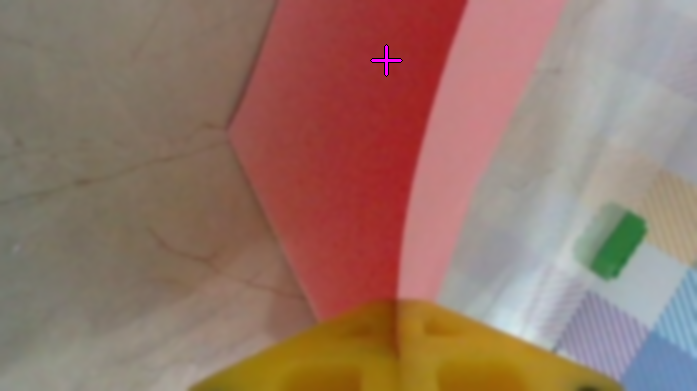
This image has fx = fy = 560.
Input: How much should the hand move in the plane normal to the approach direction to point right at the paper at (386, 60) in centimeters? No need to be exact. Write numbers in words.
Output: left: zero centimetres and up: five centimetres
